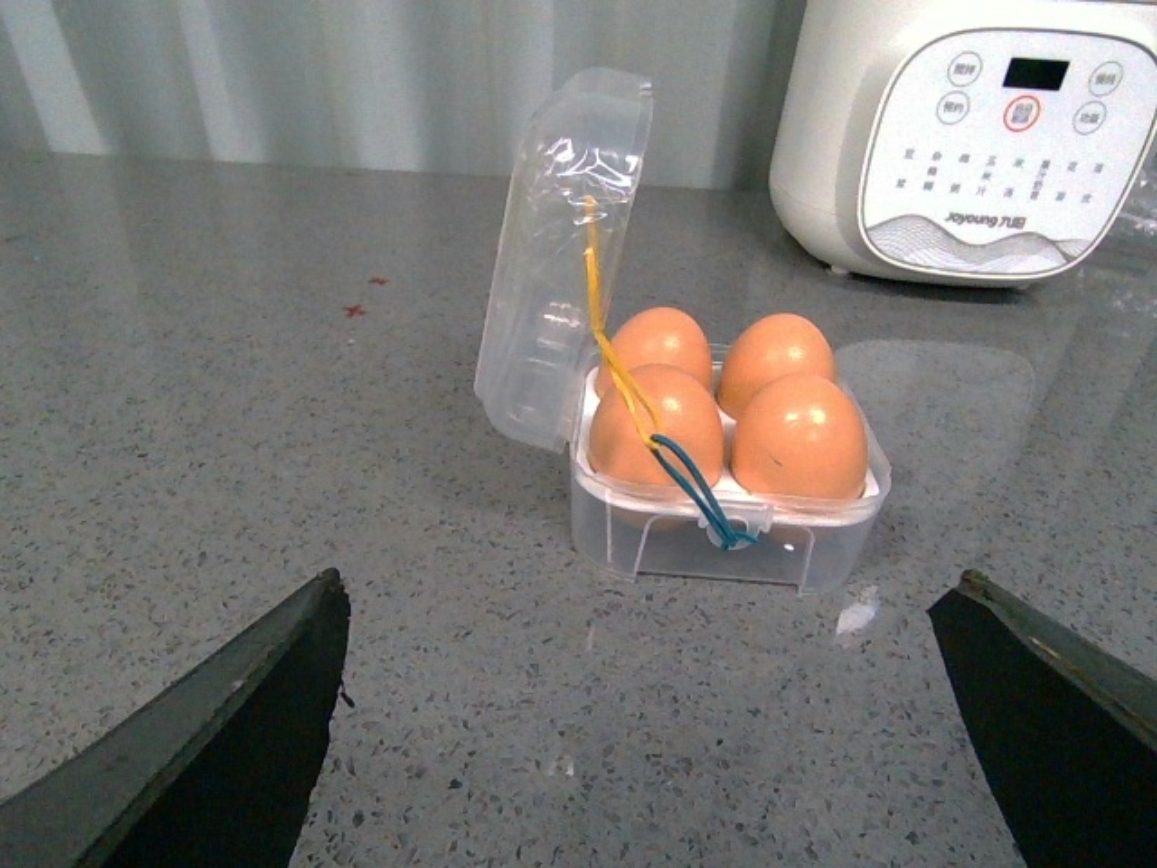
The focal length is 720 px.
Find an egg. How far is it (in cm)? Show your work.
Location: (781, 344)
Edges: (719, 380), (825, 338)
Size in pixels = √((825 − 719)² + (380 − 338)²) = 114 px
Actual size ≈ 4.1 cm
Depth = focal length × actual size / size in pixels = 720 × 4.1 / 114 = 25.9 cm
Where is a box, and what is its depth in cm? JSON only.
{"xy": [581, 158], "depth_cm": 17.1}
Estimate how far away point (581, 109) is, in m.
0.171
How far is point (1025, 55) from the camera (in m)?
0.376
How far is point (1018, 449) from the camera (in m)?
0.314
